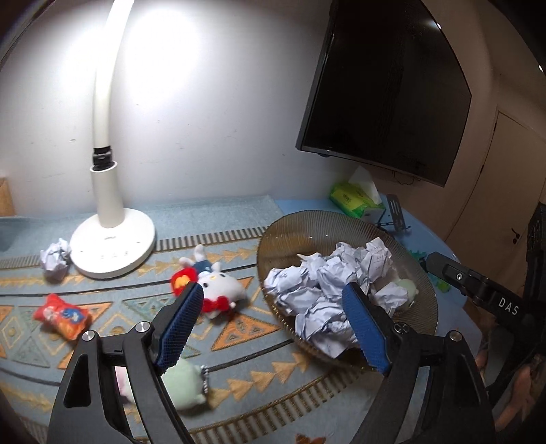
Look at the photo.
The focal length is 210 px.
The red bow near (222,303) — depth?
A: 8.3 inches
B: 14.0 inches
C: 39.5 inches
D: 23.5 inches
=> A
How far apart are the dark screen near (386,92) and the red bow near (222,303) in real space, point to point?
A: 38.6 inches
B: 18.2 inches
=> B
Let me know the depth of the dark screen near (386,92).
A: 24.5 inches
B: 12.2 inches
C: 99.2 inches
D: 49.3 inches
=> B
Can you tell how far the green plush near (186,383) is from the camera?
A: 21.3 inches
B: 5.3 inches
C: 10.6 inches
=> B
